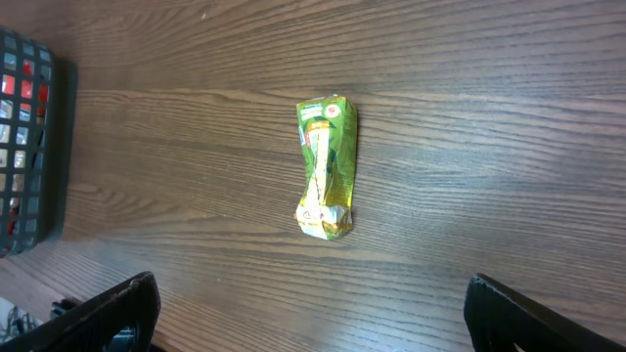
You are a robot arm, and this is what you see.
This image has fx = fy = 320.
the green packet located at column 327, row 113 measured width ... 2 inches
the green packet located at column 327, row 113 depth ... 12 inches
